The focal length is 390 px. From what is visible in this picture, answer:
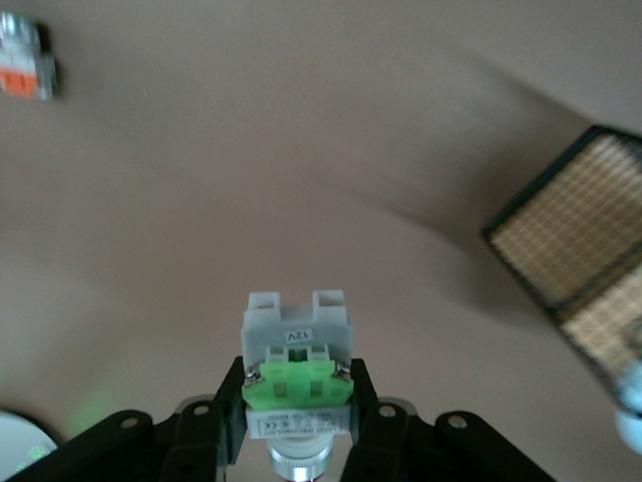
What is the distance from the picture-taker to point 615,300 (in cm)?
29.3

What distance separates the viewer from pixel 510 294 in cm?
48.5

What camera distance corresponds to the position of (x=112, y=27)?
34.4 cm

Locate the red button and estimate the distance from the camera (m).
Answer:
(298, 374), 0.125 m

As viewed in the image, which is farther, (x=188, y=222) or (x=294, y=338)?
(x=188, y=222)

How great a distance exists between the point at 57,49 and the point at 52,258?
23.3 cm

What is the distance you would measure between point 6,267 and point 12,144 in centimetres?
16.0

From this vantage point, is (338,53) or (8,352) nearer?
(338,53)

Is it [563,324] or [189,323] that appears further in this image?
[189,323]

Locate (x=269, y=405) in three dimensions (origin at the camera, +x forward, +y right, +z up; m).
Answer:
(0.129, -0.018, -0.053)

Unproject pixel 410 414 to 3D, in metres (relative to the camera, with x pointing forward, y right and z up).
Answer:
(0.126, 0.028, -0.055)

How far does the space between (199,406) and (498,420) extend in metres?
0.61

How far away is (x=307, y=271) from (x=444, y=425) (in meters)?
0.36

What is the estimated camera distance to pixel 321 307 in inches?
5.14

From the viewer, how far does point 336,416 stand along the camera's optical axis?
0.13m

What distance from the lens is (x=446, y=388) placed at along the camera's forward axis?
1.839 feet

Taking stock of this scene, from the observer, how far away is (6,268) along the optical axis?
462mm

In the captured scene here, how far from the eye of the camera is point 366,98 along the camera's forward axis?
375mm

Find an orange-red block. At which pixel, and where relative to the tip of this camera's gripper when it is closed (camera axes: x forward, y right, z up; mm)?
[26, 71], offset (173, -250, 214)
